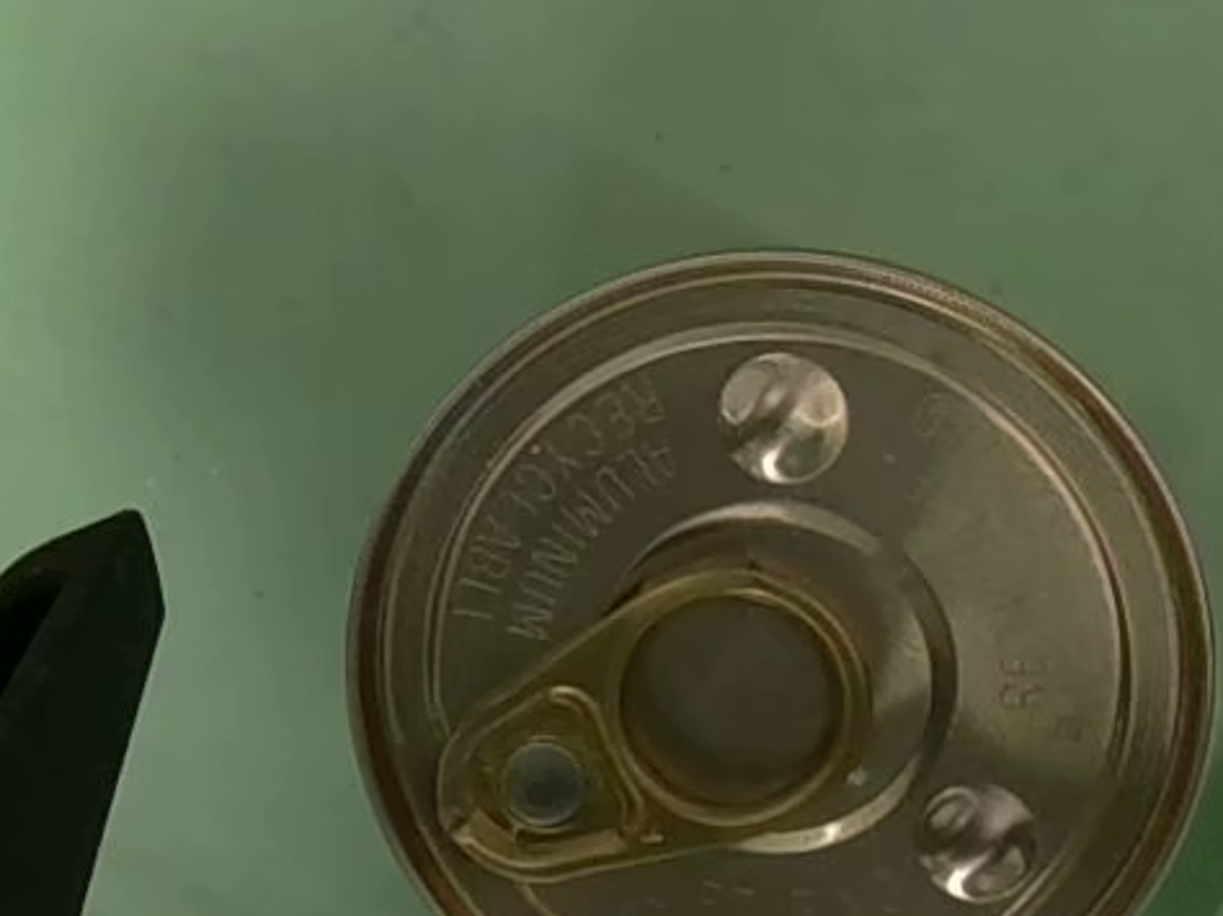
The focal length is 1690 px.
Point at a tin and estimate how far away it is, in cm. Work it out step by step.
Location: (777, 610)
Edges: (352, 668), (1211, 668)
Span in pixels = 1211 − 352 = 859 px
Actual span ≈ 6.8 cm
Depth = focal length × actual span / span in pixels = 1690 × 6.8 / 859 = 13.4 cm
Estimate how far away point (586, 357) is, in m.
0.127
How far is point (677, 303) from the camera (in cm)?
12.5
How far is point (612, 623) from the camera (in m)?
0.129
